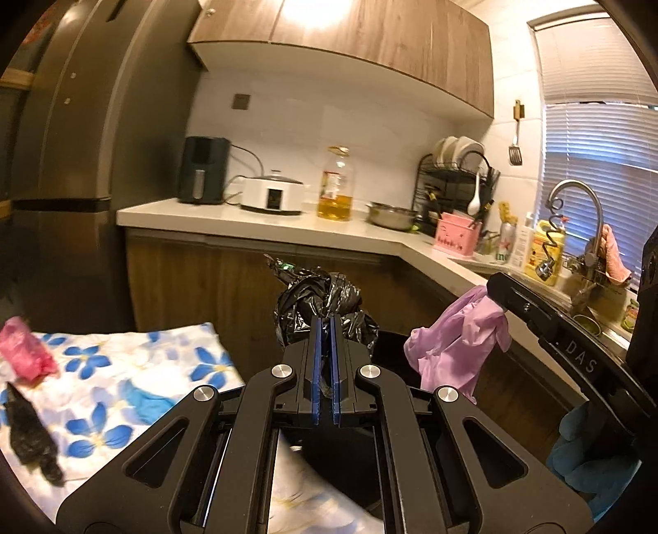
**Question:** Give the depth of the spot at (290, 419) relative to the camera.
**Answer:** It's about 2.6 inches away.

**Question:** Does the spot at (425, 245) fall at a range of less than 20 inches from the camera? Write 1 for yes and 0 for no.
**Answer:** 0

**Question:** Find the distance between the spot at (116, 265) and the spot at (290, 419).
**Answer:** The distance is about 35.8 inches.

